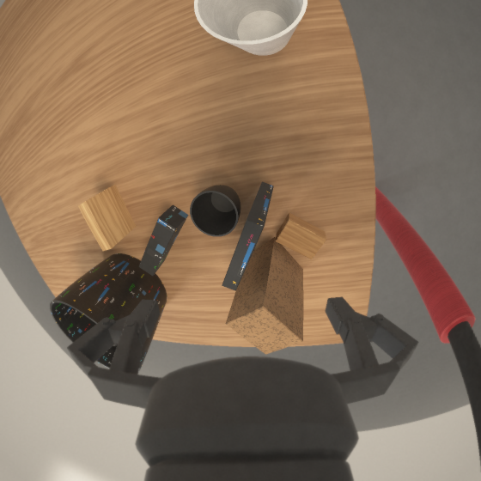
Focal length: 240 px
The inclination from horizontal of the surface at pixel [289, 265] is 90 deg.
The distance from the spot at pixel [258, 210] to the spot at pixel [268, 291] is 0.078 meters.
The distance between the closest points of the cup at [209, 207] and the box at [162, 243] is 0.031 meters.
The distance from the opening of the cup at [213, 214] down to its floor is 0.045 meters.
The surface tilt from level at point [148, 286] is 82 deg.
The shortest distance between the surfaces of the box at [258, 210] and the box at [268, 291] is 0.016 meters.
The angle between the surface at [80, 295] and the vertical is 5 deg.
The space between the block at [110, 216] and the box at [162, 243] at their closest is 0.040 meters.
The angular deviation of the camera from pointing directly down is 33 deg.
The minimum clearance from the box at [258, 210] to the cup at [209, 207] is 0.009 meters.
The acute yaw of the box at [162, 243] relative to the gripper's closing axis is 58 deg.
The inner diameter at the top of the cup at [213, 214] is 0.051 meters.
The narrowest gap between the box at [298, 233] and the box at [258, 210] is 0.026 meters.
